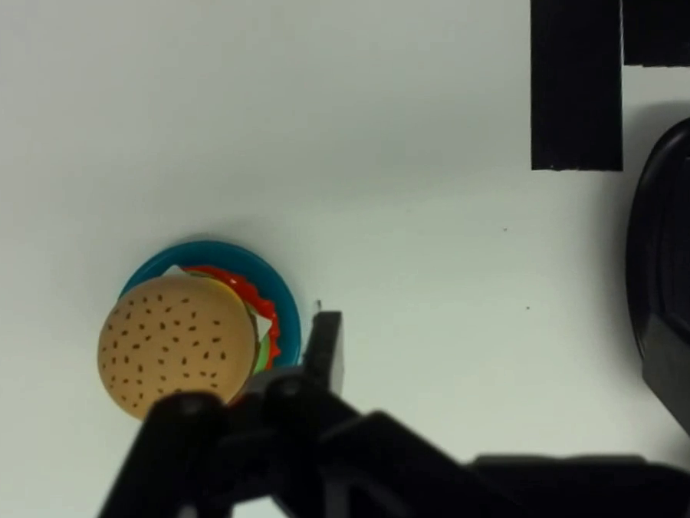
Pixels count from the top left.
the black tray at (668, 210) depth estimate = 28.7 cm
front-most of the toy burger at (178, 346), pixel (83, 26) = The toy burger at (178, 346)
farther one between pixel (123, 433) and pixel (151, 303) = Pixel (123, 433)
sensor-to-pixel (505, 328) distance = 29.6 cm
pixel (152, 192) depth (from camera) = 31.3 cm
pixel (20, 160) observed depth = 31.9 cm
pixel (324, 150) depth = 30.7 cm
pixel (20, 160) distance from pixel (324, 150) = 16.5 cm
